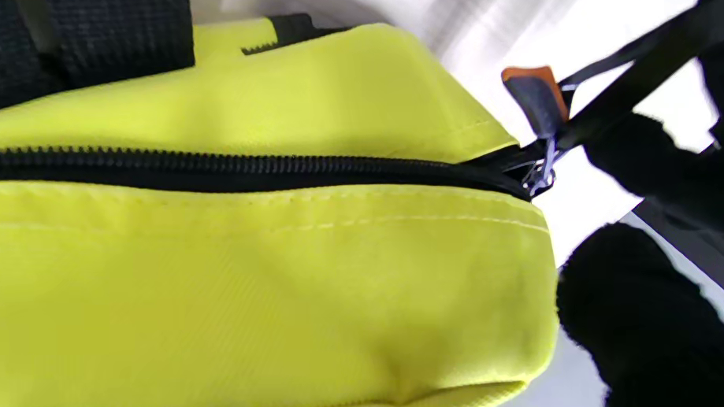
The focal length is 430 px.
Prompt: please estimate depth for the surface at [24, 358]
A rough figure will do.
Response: Roughly 50 millimeters.

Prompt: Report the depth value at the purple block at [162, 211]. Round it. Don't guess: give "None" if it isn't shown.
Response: None

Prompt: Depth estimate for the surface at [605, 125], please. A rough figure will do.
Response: Looks like 127 millimeters.

